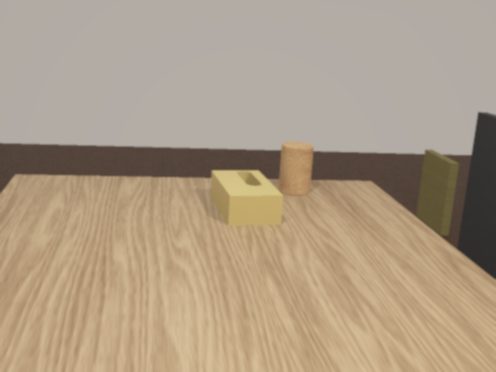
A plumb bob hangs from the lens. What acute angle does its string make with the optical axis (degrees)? 75°
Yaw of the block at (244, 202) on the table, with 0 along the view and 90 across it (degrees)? 14°
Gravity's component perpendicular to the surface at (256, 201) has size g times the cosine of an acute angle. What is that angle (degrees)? 90°
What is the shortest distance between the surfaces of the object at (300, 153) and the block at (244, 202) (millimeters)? 57mm
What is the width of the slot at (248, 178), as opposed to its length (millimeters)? 26mm
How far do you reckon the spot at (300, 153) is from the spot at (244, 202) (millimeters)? 214mm
